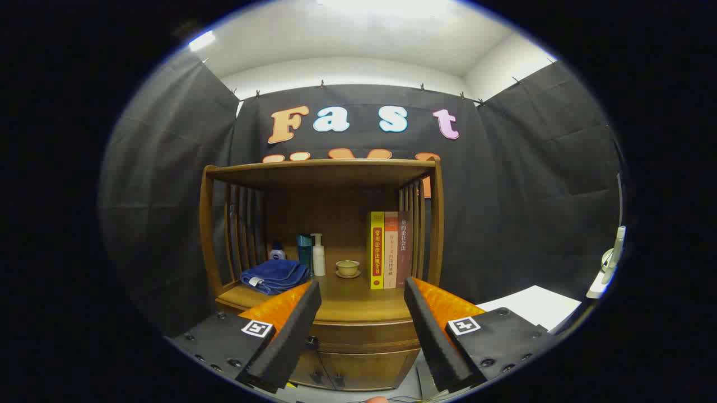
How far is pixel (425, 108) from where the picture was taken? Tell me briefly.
Roughly 110.5 cm from the viewpoint.

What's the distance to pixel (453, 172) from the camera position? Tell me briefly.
107.3 cm.

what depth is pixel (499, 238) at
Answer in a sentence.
The camera is 98.8 cm from pixel (499, 238).

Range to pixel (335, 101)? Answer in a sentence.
It's about 107.4 cm away.

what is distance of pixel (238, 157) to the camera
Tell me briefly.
Somewhere near 98.2 cm.

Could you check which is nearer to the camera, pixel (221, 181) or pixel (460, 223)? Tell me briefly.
Going with pixel (221, 181).

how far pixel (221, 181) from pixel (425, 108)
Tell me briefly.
Around 135.0 cm, point to point.

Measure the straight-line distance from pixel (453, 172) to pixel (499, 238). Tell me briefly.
About 61.9 cm.

